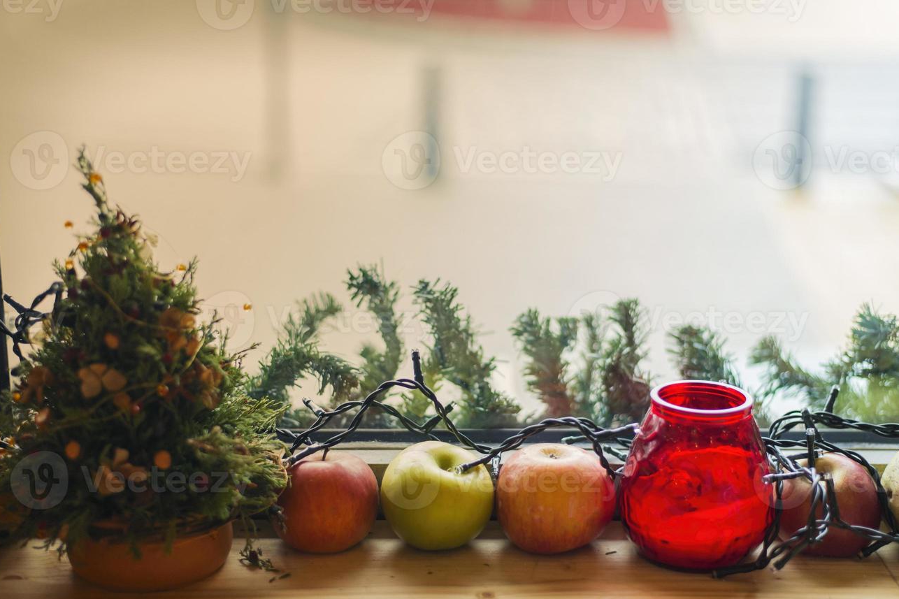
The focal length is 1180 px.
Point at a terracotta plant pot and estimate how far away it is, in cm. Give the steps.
Location: (151, 561)
Endpoints: (73, 567), (228, 553)
Size in the image = sqrt((228 - 73)^2 + (567 - 553)^2) = 156 px
Real size: about 9.6 cm
Distance from the camera = focal length * real size / size in the image = 1180 * 9.6 / 156 = 72.6 cm
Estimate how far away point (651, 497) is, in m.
0.748
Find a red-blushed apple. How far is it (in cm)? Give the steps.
Location: (554, 498)
Endpoints: (498, 502), (614, 494)
Size in the image = sqrt((614 - 498)^2 + (502 - 494)^2) = 116 px
Real size: about 7.6 cm
Distance from the camera = focal length * real size / size in the image = 1180 * 7.6 / 116 = 77.3 cm
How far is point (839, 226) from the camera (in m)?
0.846
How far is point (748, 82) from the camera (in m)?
0.823
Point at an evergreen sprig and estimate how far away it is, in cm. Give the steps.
Location: (463, 358)
Endpoints: (423, 280), (497, 427)
Size in the image = sqrt((497 - 423)^2 + (427 - 280)^2) = 165 px
Real size: about 11.8 cm
Distance from the camera = focal length * real size / size in the image = 1180 * 11.8 / 165 = 84.4 cm
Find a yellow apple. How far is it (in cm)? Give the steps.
Location: (436, 496)
Endpoints: (384, 474), (489, 518)
Size in the image = sqrt((489 - 384)^2 + (518 - 474)^2) = 114 px
Real size: about 7.4 cm
Distance from the camera = focal length * real size / size in the image = 1180 * 7.4 / 114 = 76.6 cm
